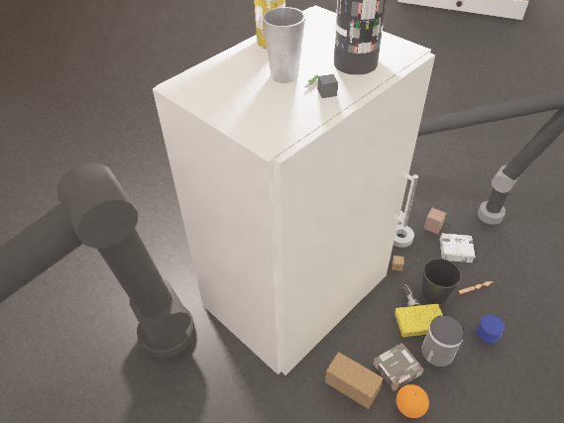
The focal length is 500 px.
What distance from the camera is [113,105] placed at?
1933 mm

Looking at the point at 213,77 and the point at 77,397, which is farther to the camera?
the point at 77,397

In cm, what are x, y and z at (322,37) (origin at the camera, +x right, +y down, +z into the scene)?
(7.6, -32.5, 93.9)

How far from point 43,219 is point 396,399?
800 mm

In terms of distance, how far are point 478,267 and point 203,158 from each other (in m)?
0.884

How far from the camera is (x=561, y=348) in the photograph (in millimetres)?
1211

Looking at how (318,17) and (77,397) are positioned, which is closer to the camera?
(318,17)

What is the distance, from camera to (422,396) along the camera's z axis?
1.073 m

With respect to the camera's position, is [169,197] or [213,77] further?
[169,197]

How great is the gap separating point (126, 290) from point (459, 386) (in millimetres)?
766

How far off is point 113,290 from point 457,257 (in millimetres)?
930

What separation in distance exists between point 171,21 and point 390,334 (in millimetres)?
1865

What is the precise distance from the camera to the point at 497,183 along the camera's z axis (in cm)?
138.4

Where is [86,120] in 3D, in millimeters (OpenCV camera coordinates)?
(-733, -342, 1869)

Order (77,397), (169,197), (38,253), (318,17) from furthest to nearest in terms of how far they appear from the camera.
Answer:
(169,197) → (77,397) → (318,17) → (38,253)

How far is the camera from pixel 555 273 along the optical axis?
135.8cm

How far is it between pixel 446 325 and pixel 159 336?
644 mm

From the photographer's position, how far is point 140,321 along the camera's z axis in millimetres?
1144

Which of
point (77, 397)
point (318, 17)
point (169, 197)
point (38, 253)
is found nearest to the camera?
point (38, 253)

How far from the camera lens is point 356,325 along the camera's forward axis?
1.259 meters

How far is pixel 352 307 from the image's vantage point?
1282 millimetres

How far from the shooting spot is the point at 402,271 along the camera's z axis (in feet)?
4.493

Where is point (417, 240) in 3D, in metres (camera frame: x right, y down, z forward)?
(0.386, 0.082, 1.445)
